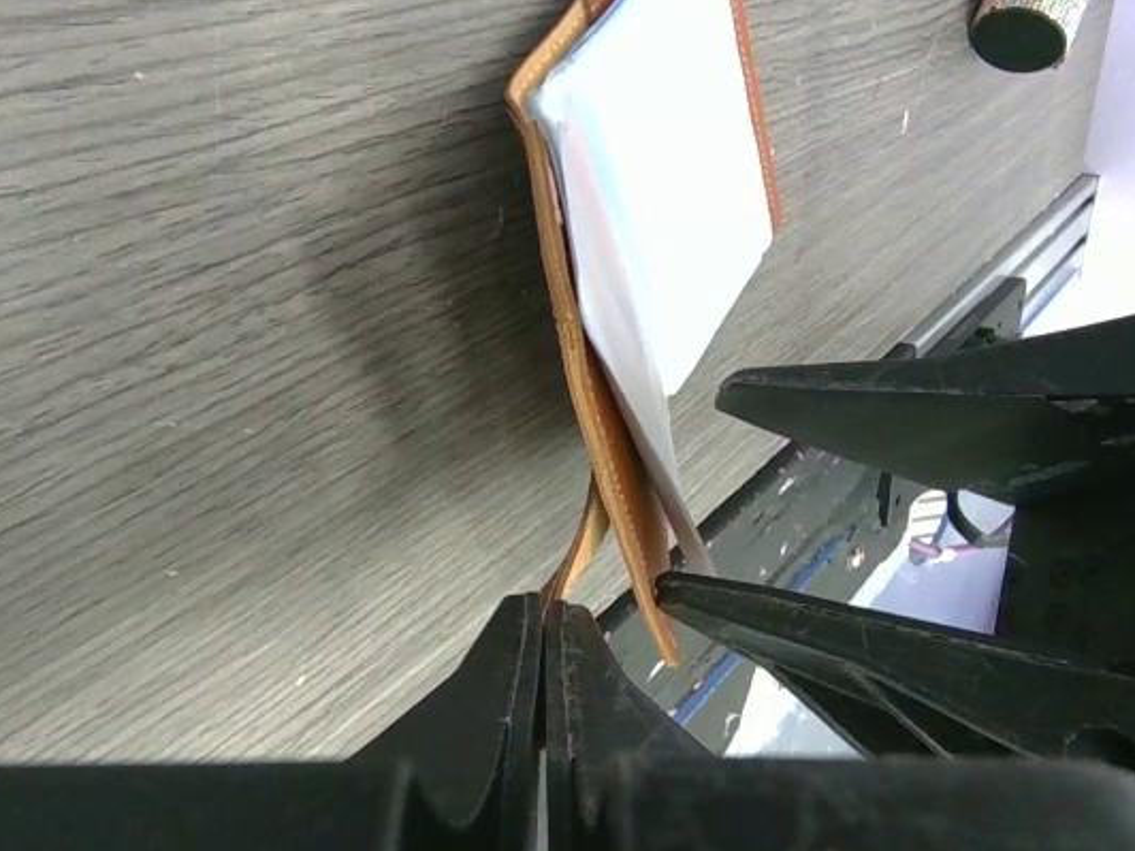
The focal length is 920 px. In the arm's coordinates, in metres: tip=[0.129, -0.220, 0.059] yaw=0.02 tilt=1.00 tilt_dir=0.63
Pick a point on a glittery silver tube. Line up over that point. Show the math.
Glittery silver tube: at (1016, 47)
Spot straight below the gripper: (336, 537)
Offset right in the image ≈ 0.345 m
Offset up in the image ≈ 0.110 m
Image right, in the arm's axes = (cos(yaw), sin(yaw)) = (cos(0.02), sin(0.02)) = (1.000, 0.020)
Image up, in the arm's axes = (-sin(yaw), cos(yaw)) = (-0.020, 1.000)
Move = offset right * image right + offset up * image up = 0.345 * (1.000, 0.020) + 0.110 * (-0.020, 1.000) = (0.343, 0.117) m
New position = tip + move = (0.129, -0.220) + (0.343, 0.117) = (0.472, -0.103) m
Length of the move = sqrt(0.343^2 + 0.117^2) = 0.362 m
Lined up to begin with (within 0.02 m)? 0.362 >= 0.02, so no
